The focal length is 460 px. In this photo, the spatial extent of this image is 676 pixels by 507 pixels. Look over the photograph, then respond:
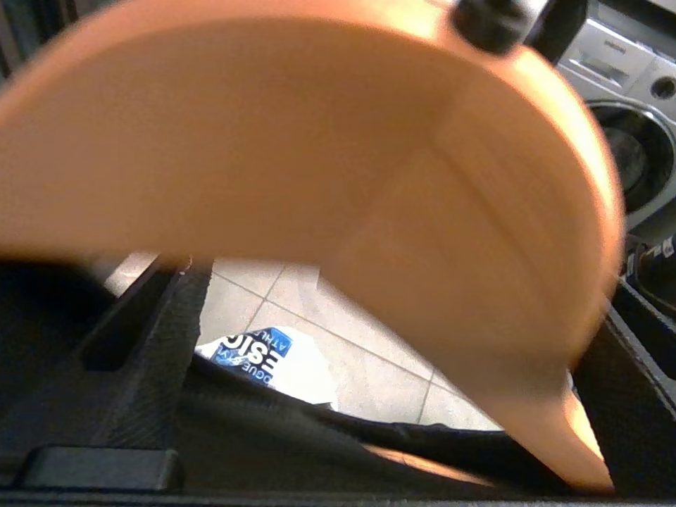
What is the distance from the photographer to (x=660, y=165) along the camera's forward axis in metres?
1.217

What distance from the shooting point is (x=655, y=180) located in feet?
4.086

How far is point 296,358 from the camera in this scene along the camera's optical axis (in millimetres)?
982

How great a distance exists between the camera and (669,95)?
1.147 metres

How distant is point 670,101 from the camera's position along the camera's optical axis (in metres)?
1.154

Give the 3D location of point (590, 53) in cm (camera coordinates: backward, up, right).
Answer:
(-115.8, 50.2, 63.6)

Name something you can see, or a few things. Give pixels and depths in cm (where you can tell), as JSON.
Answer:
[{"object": "hanger", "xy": [280, 141]}, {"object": "washing machine", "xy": [646, 127], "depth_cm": 117.8}]

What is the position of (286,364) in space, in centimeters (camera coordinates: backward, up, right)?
(-97.5, -23.4, -10.6)

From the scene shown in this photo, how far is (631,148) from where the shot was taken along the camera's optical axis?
1.231m

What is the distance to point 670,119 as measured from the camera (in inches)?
46.26

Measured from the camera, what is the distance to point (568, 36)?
3.834 feet
